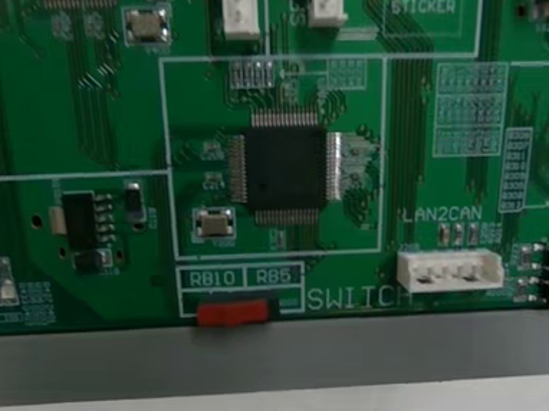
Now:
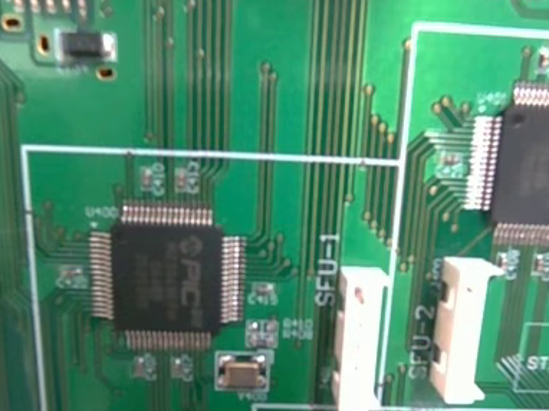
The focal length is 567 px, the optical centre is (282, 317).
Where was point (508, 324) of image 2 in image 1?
out of view
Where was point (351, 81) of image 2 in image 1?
out of view
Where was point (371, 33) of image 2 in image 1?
out of view
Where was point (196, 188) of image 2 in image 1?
out of view
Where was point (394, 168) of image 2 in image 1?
out of view
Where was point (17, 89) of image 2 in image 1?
out of view
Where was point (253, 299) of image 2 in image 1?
out of view
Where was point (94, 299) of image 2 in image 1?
out of view
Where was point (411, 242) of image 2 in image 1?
out of view
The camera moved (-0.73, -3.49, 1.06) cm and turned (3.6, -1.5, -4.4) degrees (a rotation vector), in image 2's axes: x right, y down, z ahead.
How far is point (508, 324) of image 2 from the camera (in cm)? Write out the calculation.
Same point in image 1: out of view, so can't triangulate
Estimated depth: about 5.4 cm
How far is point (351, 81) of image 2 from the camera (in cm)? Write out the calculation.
Same point in image 1: out of view, so can't triangulate
Estimated depth: about 4.8 cm
